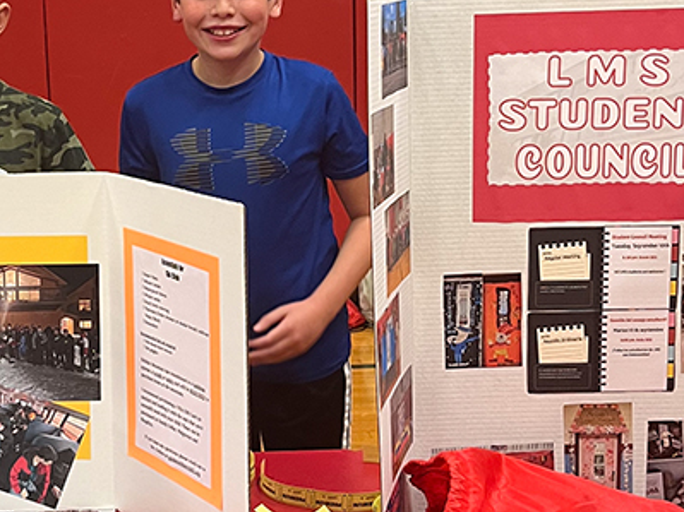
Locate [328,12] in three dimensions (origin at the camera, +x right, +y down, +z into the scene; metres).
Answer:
(-0.06, -1.02, 5.11)

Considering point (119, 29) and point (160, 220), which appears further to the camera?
point (119, 29)

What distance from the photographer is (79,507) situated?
1.65 m

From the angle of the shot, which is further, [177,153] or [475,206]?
[177,153]

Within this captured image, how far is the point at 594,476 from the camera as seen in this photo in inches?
64.9

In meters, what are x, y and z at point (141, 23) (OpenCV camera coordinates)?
(-0.84, -0.98, 5.04)

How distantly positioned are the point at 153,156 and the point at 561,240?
928 millimetres

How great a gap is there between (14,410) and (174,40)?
364cm

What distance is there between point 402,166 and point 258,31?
2.44ft

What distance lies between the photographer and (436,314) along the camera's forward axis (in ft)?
5.26

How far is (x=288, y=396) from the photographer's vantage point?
232 centimetres

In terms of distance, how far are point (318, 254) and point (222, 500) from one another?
87 cm

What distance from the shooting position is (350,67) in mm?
5160

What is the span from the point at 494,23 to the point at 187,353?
0.57 m

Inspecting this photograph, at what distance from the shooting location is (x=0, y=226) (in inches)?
62.3

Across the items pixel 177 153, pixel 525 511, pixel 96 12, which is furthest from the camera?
pixel 96 12

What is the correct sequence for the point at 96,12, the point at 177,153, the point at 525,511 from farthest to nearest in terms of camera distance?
the point at 96,12 → the point at 177,153 → the point at 525,511

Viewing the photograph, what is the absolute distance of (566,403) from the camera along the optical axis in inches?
64.2

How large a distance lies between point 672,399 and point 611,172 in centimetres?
31

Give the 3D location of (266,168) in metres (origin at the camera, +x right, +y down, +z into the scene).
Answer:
(-0.14, -0.16, 2.20)

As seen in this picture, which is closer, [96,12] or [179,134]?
[179,134]

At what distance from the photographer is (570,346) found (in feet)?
5.31

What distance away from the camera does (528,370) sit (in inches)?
63.8
